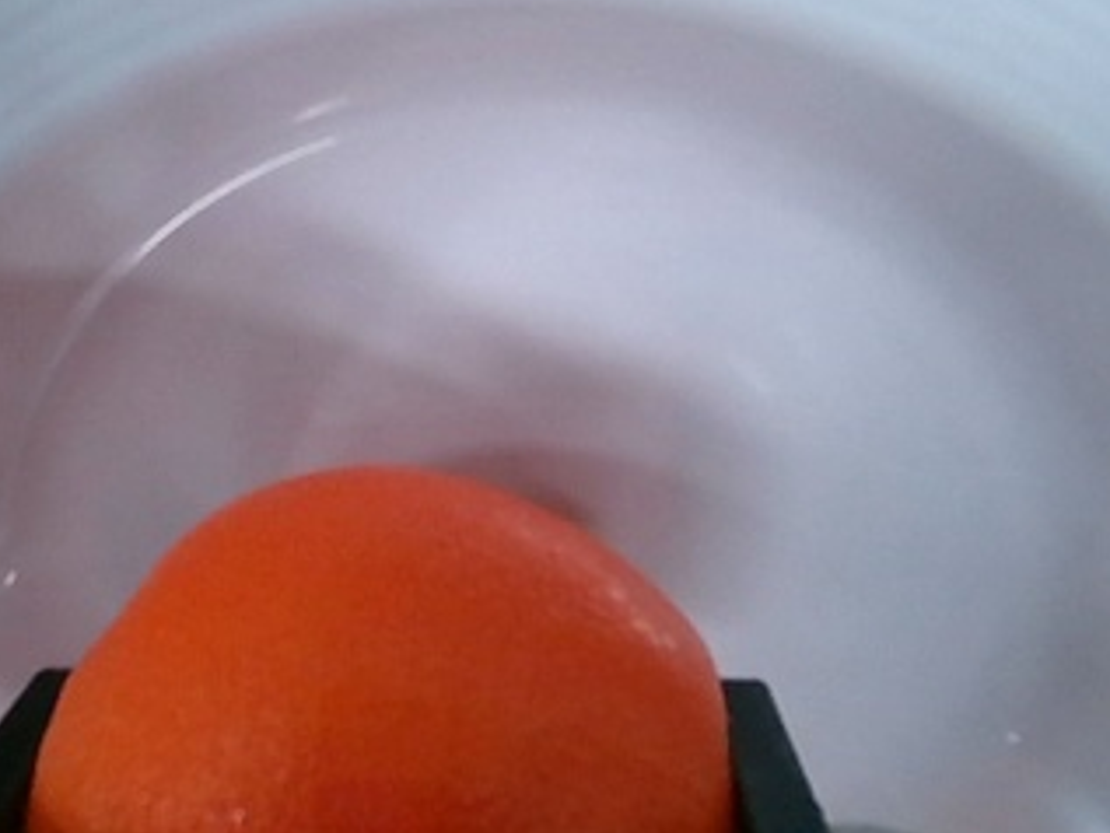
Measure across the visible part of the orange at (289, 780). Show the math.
Physical span ≈ 6.5 cm
Edges: (36, 780), (730, 780)
Span in pixels = 730 − 36 = 694 px
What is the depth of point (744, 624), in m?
0.170
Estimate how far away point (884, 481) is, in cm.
15.8
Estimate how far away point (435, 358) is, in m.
0.159
